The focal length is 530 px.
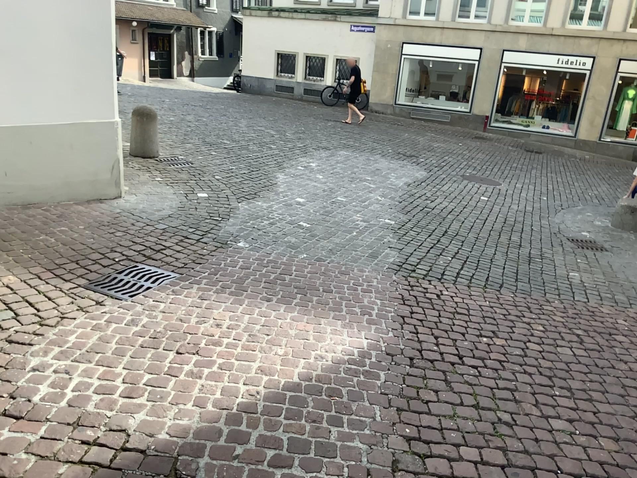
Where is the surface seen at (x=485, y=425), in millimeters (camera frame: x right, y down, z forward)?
(786, 852, 2408)

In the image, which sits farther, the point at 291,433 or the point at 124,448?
the point at 291,433

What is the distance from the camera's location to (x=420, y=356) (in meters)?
2.97

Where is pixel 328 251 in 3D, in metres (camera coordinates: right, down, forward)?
(0.13, 0.10, 4.51)

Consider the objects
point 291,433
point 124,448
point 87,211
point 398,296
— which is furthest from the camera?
point 87,211

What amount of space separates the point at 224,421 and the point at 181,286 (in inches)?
55.7

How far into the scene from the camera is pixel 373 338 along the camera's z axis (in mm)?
3098

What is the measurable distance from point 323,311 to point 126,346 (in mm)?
1235

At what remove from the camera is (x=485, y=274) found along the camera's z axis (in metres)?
4.47

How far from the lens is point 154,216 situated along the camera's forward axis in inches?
187

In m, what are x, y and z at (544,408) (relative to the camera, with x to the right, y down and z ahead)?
(1.15, 0.84, 2.61)

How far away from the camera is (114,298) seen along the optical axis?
3176mm

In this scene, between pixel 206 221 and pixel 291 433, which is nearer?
pixel 291 433

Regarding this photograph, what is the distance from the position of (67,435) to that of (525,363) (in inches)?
94.2

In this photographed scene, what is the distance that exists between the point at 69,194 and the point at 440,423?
3.93 meters

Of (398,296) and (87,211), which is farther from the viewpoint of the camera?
(87,211)

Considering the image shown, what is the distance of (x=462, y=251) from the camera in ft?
16.0

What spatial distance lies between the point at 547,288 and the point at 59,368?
3.65 metres

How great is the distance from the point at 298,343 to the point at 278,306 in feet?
1.56

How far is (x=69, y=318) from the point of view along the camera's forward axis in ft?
9.43

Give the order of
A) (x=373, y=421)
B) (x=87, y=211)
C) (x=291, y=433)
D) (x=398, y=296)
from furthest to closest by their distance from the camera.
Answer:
(x=87, y=211) > (x=398, y=296) > (x=373, y=421) > (x=291, y=433)

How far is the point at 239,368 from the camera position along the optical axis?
8.54ft

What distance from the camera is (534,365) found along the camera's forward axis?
9.91 feet
